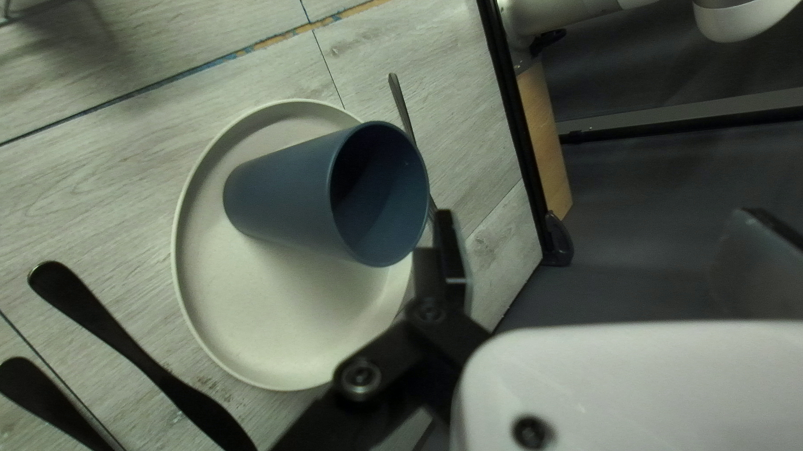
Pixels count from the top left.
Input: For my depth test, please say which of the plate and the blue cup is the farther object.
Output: the plate
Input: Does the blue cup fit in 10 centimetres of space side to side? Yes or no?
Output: yes
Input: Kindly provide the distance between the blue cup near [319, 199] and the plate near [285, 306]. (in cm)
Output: 17.9 centimetres
